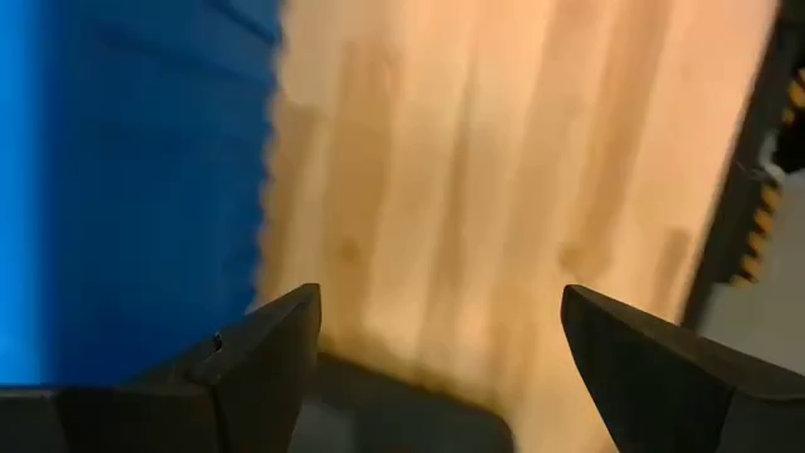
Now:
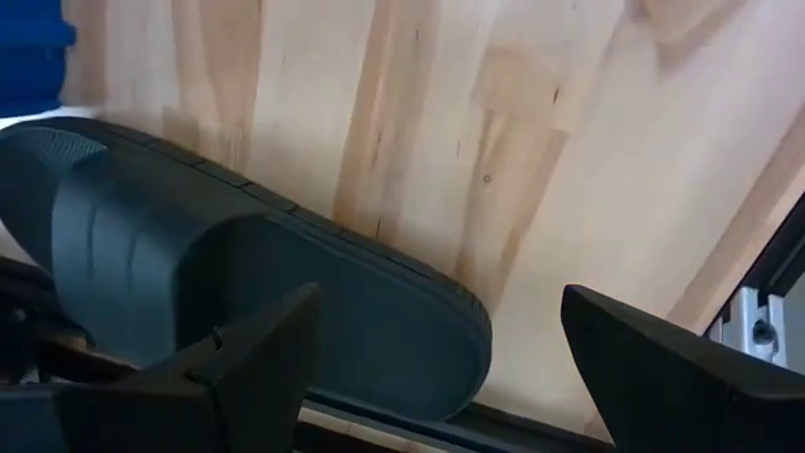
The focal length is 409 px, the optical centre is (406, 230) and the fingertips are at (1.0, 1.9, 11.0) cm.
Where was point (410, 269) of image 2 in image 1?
[461, 403]
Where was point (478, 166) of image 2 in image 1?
[495, 347]
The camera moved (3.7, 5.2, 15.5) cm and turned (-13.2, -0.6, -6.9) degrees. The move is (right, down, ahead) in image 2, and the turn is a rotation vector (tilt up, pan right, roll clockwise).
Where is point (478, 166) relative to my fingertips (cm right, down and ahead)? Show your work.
Match in image 1: (495, 347)
Lens distortion: small
With the camera's turn undone = (495, 347) rotated by (13.2, 0.6, 6.9) degrees = (487, 260)
Shift in y = 260 - 166 = 94 px
Pixels from centre = 260 - 230 = 30 px
Depth = (focal length × move down - pixels from centre × move ahead) / shift = (409 × 5.2 - 30 × 15.5) / 94 = (2126.8 - 465) / 94 = 1661.8 / 94 = 17.7 cm
Right of the camera = (x - centre x) × depth / focal length = (478 - 406) × 17.7 / 409 = 3.1 cm
Down from the camera = (y - centre y) × depth / focal length = (166 - 230) × 17.7 / 409 = -2.8 cm
From the fingertips = (right, down, depth) - fingertips = (3.1, -2.8, 17.7) - (1.0, 1.9, 11.0) = (2.1, -4.7, 6.7) cm
Between the fingers? no
